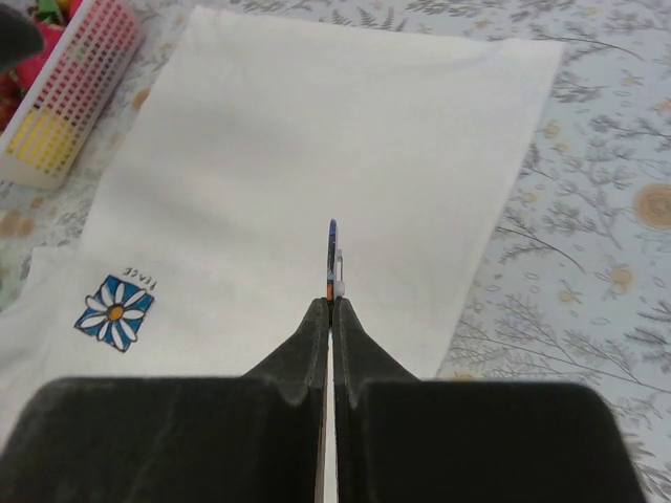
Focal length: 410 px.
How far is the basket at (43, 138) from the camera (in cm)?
55.0
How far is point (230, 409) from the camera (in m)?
0.033
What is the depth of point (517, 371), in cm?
31.5
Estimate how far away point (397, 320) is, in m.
0.356
